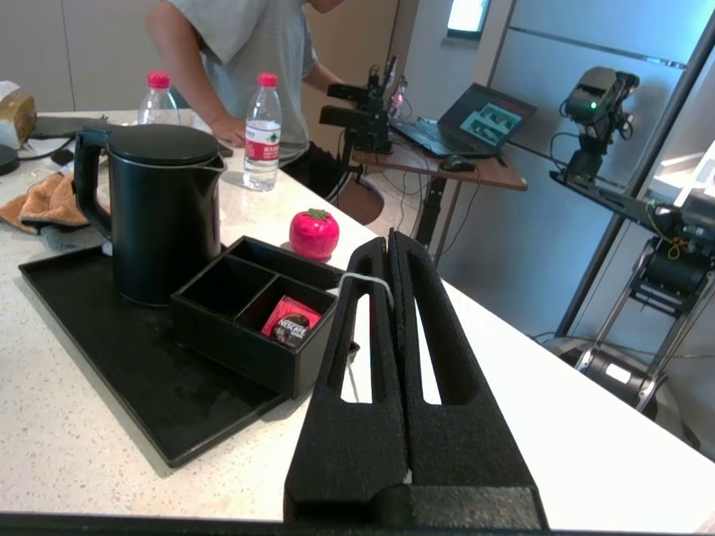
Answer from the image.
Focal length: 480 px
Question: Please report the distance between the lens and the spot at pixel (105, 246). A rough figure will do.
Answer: 632 mm

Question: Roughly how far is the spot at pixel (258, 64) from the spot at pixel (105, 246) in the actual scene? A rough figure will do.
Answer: 783 mm

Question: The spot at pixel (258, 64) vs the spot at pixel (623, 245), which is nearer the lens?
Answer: The spot at pixel (258, 64)

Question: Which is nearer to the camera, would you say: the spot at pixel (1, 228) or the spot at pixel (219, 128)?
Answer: The spot at pixel (1, 228)

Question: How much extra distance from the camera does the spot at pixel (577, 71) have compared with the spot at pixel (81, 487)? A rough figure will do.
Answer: 1134 mm

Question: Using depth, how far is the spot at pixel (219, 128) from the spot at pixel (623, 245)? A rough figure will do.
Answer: 1251 mm

